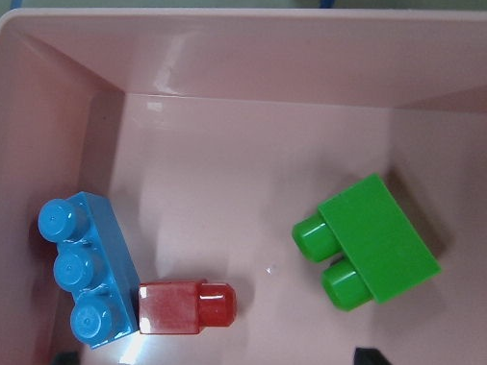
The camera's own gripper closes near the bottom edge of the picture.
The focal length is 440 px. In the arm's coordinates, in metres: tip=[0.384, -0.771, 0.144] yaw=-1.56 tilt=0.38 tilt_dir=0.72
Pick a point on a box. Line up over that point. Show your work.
Box: at (216, 122)
Where the gripper would land: (254, 327)
Offset right in the picture ~ -0.019 m
Offset up in the picture ~ 0.139 m
Picture right, in the arm's axes = (cos(yaw), sin(yaw)) = (cos(-1.56), sin(-1.56)) = (0.011, -1.000)
Picture up, in the arm's axes = (-sin(yaw), cos(yaw)) = (1.000, 0.011)
Move = offset right * picture right + offset up * picture up = -0.019 * (0.011, -1.000) + 0.139 * (1.000, 0.011) = (0.139, 0.021) m
Goal = tip + move = (0.384, -0.771) + (0.139, 0.021) = (0.523, -0.750) m
Length of the move = sqrt(0.139**2 + 0.021**2) = 0.141 m
Already lined up (within 0.02 m)? 0.141 >= 0.02, so no
